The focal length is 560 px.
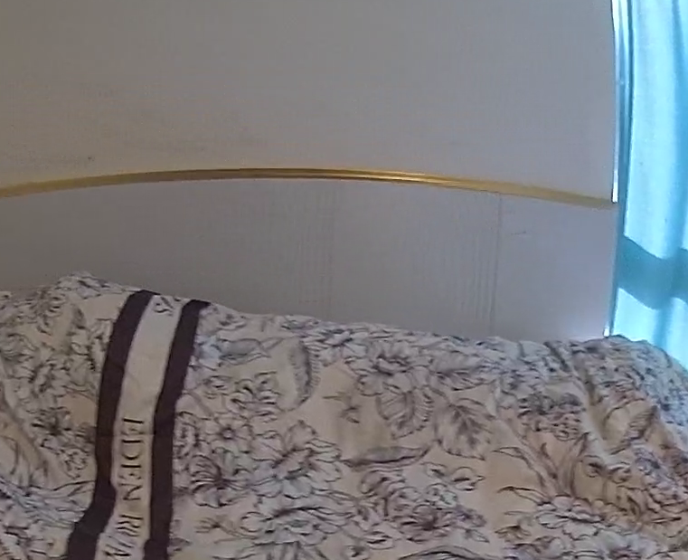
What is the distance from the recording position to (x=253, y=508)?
687 mm

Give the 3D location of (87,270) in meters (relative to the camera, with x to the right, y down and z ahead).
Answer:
(-0.617, -0.051, 1.257)

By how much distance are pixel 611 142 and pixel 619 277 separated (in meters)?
0.382

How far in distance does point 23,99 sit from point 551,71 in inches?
52.67

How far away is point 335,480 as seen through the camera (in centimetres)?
74.2

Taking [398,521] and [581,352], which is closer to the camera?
[398,521]

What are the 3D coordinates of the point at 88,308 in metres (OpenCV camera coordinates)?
(-0.413, 0.028, 0.840)

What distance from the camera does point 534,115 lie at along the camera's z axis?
131.3 cm

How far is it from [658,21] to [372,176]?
1024mm

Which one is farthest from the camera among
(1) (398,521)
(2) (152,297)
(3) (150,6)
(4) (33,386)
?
(3) (150,6)

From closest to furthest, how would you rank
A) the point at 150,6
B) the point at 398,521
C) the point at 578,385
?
the point at 398,521
the point at 578,385
the point at 150,6

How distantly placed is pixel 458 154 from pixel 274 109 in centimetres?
44.5

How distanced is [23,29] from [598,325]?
1730mm

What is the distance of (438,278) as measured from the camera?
4.346ft

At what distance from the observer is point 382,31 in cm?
128.0

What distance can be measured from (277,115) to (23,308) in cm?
71.7

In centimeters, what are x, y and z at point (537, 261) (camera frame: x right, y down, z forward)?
(47.7, -6.2, 133.8)

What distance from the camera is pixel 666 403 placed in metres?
0.812

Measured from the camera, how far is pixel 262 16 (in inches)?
49.81

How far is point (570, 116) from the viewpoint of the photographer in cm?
131.9

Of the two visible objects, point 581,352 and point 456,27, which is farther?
point 456,27

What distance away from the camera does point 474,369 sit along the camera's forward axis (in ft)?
2.873

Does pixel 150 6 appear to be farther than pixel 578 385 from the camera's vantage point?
Yes
